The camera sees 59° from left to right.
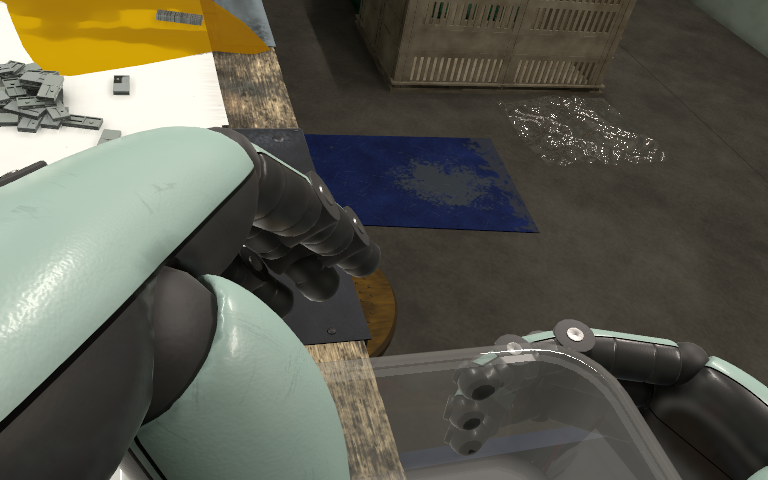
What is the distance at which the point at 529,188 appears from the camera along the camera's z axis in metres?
1.952

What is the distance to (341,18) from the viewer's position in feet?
8.581

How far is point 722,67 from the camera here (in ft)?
9.464

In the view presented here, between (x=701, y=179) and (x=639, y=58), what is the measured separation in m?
0.864

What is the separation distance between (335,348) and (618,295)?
137.3 centimetres

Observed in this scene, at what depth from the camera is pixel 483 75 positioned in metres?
2.423

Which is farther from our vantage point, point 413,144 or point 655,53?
point 655,53

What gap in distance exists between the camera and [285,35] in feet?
7.963

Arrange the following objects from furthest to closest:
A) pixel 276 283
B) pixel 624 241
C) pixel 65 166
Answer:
pixel 624 241 > pixel 276 283 > pixel 65 166

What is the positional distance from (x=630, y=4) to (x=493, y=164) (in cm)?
79.6

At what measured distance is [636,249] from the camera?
1.818m

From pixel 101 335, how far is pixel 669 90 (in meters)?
2.850

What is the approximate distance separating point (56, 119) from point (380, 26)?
1.905m

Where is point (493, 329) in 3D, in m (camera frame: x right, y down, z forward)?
(0.244, 0.200, 1.509)

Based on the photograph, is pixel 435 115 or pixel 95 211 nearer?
pixel 95 211

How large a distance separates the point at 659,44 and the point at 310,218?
3163 mm

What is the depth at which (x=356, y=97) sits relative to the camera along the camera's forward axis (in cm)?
217.9

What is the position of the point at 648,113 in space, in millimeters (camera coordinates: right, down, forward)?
(954, -456, 2441)

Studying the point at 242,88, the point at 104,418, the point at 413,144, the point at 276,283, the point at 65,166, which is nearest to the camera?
the point at 104,418

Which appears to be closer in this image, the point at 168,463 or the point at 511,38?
the point at 168,463

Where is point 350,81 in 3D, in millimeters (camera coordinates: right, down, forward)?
(-111, -527, 2252)

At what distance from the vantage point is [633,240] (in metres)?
1.847

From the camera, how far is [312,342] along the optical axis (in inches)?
17.12
